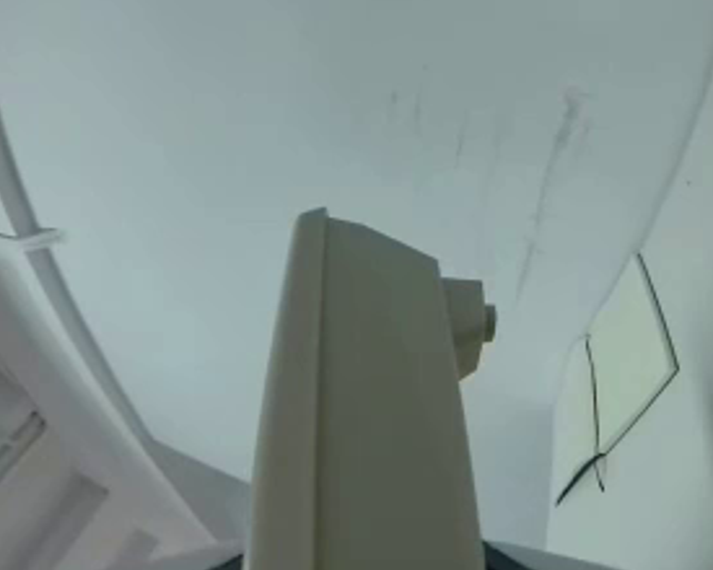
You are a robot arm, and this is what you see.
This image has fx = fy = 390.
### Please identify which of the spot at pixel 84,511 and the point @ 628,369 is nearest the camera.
point @ 628,369

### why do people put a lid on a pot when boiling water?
it keeps the heat in so the water boils faster.

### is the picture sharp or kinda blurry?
a bit soft and blurry

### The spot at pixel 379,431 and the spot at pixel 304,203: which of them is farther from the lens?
spot at pixel 304,203

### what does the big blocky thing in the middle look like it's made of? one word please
plastic

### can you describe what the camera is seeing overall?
a big beige, blocky object rises up from the bottom center, with a smaller piece sticking out on its right side. behind it is a pale, mostly plain surface with some dark smudges and streaks. there's a thin dark cord or strip around a pale panel on the right, and a long pale pipe or trim runs along the left.

